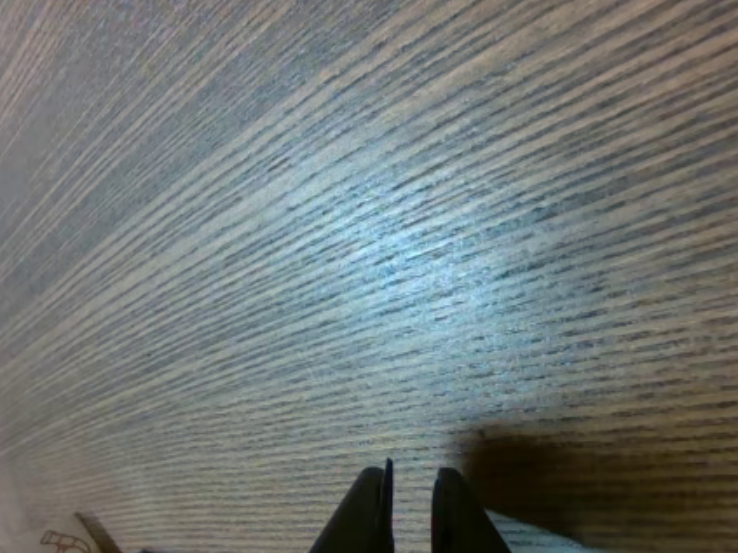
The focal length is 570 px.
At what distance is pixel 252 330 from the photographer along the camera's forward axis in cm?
12.9

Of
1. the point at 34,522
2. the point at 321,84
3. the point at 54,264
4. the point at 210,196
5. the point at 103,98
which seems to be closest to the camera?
the point at 321,84

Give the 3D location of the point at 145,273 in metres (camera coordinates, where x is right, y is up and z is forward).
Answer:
(-0.058, 0.001, 0.153)

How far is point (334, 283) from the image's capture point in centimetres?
11.0

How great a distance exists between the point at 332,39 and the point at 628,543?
0.311ft

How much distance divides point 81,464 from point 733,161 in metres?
0.218

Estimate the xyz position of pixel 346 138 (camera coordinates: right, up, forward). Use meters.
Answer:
(-0.004, 0.024, 0.102)

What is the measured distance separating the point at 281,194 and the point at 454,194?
0.132 ft

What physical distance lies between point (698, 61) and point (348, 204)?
6.0cm

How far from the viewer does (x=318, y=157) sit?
107mm

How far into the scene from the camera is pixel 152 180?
143mm

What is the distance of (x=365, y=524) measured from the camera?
0.071 metres

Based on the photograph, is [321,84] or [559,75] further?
[321,84]

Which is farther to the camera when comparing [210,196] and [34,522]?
[34,522]

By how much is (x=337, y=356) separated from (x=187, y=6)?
80 mm

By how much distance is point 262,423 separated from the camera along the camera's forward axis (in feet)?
0.437

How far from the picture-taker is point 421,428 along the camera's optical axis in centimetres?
10.3

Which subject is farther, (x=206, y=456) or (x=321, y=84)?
(x=206, y=456)

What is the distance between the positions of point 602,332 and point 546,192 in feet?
0.070

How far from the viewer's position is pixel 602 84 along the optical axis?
0.072 meters

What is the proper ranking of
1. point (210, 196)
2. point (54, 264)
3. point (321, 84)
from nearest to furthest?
point (321, 84) < point (210, 196) < point (54, 264)

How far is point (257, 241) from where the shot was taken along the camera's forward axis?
123 mm

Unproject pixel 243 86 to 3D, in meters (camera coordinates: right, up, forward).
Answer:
(-0.025, 0.038, 0.116)
